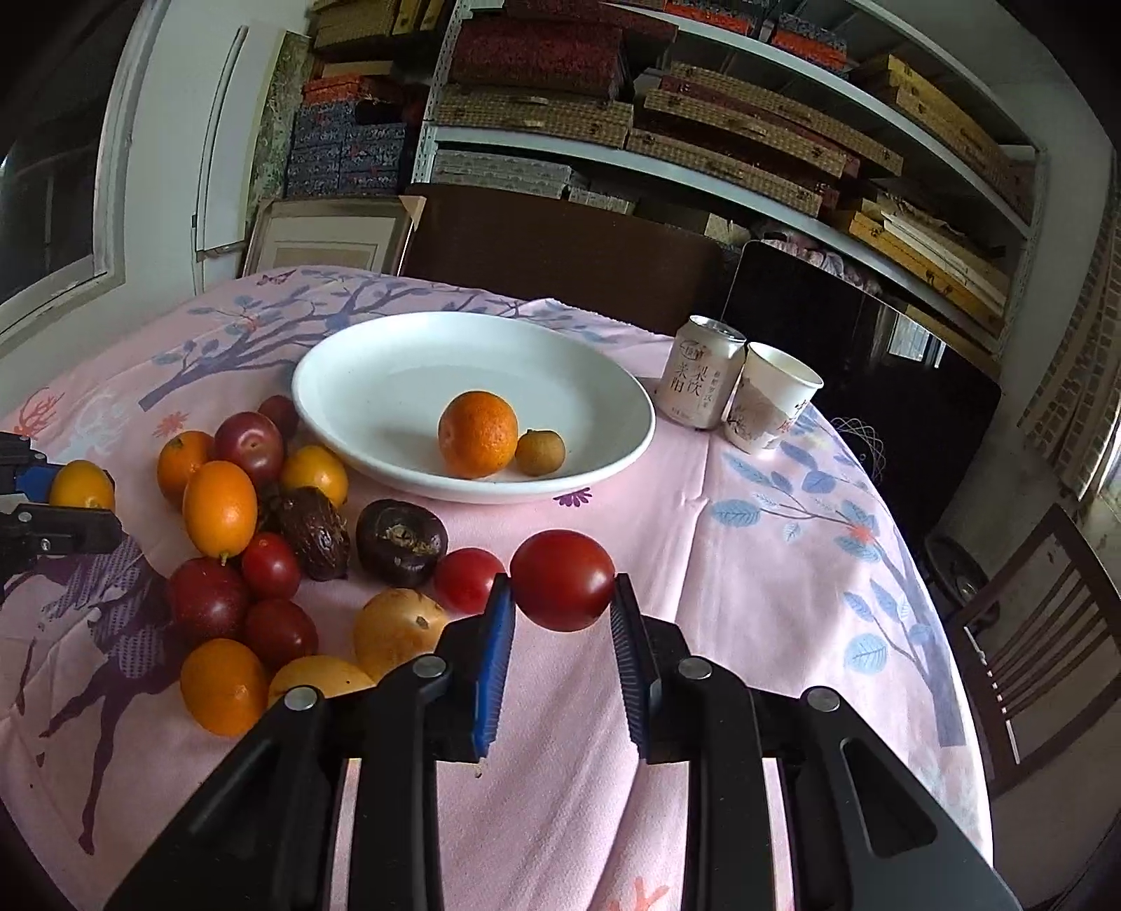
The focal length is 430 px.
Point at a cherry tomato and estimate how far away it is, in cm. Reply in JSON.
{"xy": [562, 577], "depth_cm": 11.2}
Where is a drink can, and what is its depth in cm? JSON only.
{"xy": [706, 359], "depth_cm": 33.3}
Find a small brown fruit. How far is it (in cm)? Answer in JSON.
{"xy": [539, 453], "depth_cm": 24.7}
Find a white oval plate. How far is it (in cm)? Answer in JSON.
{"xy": [371, 390], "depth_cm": 29.8}
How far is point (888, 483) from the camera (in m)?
1.018
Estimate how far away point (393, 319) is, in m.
0.348
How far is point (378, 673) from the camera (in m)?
0.129
